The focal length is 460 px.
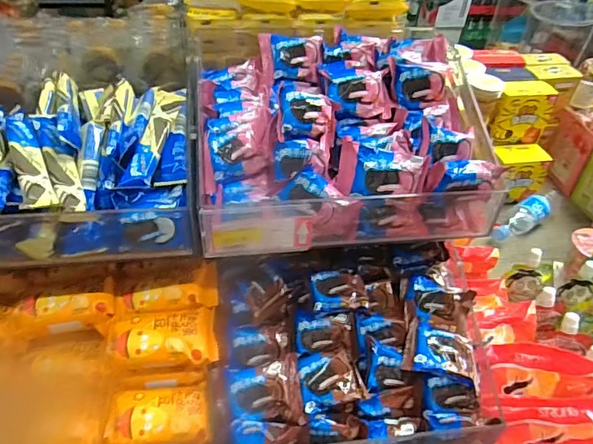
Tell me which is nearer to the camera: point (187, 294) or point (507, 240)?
point (187, 294)

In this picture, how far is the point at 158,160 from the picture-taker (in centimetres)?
43.9

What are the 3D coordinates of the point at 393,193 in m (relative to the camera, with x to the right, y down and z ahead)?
(0.092, -0.027, 0.432)

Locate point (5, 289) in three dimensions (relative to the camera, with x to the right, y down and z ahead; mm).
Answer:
(-334, 78, 522)

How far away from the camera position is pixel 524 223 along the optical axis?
1.01 meters

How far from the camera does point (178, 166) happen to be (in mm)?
446

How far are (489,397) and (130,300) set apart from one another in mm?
398

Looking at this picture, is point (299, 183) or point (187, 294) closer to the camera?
point (299, 183)

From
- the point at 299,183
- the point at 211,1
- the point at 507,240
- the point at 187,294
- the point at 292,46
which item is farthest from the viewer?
the point at 507,240

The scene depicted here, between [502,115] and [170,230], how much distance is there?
863mm

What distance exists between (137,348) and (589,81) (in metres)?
1.33

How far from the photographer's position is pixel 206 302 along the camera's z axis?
0.49 metres

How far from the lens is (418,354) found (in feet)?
1.57

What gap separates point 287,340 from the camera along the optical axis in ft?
1.61

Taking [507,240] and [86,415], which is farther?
[507,240]

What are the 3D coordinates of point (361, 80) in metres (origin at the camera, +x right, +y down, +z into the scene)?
(0.069, -0.152, 0.486)

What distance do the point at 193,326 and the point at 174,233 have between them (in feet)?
0.32

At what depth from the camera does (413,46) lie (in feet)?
1.71

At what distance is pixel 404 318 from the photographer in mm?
505

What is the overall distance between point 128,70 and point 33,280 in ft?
0.96

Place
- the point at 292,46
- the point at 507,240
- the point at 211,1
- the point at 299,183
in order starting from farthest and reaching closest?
the point at 507,240, the point at 211,1, the point at 292,46, the point at 299,183

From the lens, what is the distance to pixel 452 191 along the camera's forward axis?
43.3 cm

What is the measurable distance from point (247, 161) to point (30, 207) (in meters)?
0.20
